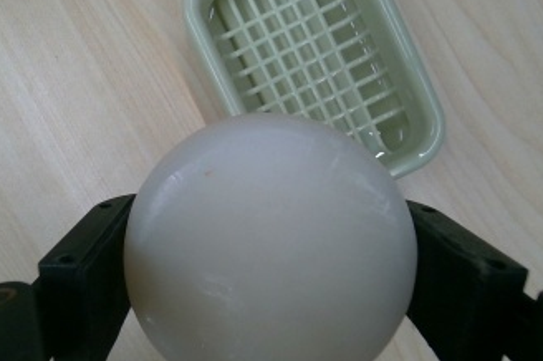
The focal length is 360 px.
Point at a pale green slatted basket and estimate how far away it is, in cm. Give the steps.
Location: (308, 53)
Edge pixels: (216, 84), (429, 84)
Apparent size = 429 − 216 = 213 px
Real size ≈ 9.5 cm
Depth = focal length × real size ÷ apparent size = 360 × 9.5 ÷ 213 = 16.1 cm
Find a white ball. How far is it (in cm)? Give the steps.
Location: (270, 237)
Edge pixels: (126, 251), (414, 251)
Apparent size = 414 − 126 = 288 px
Real size ≈ 6.2 cm
Depth = focal length × real size ÷ apparent size = 360 × 6.2 ÷ 288 = 7.8 cm
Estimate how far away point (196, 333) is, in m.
0.076
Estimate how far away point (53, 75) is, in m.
0.192
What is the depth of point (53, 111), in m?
0.193
